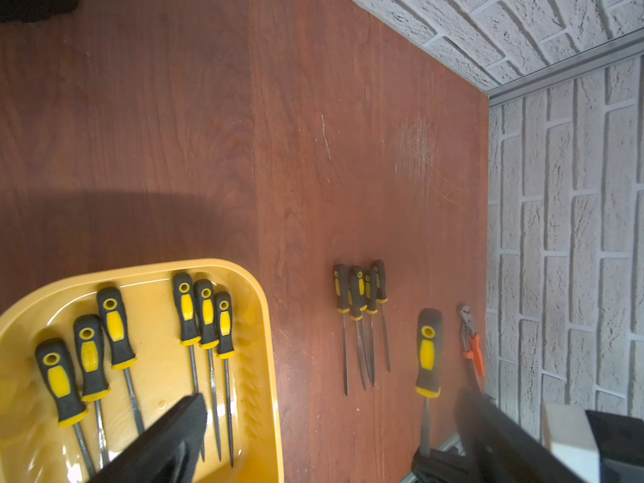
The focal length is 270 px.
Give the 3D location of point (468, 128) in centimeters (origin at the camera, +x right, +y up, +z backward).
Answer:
(32.3, 23.2, -58.3)

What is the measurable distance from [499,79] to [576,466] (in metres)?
0.711

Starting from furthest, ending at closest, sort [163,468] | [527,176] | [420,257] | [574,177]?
[527,176] > [574,177] > [420,257] > [163,468]

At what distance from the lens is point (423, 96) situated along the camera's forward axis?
19.03 inches

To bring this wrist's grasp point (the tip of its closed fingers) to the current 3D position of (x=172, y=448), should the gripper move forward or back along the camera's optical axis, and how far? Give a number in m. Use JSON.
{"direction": "back", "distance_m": 0.019}

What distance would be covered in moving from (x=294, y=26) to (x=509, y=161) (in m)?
0.597

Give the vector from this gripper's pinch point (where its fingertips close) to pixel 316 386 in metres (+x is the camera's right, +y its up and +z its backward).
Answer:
(-0.011, -0.125, -0.257)

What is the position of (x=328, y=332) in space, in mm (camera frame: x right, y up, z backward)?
(10, -114, -361)

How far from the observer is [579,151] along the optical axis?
0.549 meters

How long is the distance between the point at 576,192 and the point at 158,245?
2.508 feet

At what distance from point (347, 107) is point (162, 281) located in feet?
0.990

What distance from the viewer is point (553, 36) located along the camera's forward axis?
487mm

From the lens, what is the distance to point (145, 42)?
0.245m

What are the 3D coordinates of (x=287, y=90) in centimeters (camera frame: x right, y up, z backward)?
(-3.9, 16.6, -32.3)

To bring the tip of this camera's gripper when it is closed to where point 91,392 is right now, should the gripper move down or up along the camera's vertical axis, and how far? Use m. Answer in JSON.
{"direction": "down", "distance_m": 0.055}

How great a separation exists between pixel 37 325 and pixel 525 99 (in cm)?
88.5

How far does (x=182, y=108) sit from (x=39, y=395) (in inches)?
9.35

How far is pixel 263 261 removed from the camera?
1.005 ft

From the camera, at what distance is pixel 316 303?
35.0 centimetres

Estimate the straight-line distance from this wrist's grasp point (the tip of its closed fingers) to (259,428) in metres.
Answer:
0.221

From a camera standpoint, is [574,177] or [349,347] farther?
[574,177]

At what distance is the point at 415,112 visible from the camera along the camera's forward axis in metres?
0.469

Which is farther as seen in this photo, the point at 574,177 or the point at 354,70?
the point at 574,177

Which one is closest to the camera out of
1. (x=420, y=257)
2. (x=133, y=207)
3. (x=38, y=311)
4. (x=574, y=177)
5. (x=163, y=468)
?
(x=163, y=468)

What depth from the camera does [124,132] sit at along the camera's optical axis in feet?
0.774

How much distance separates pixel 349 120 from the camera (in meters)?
0.378
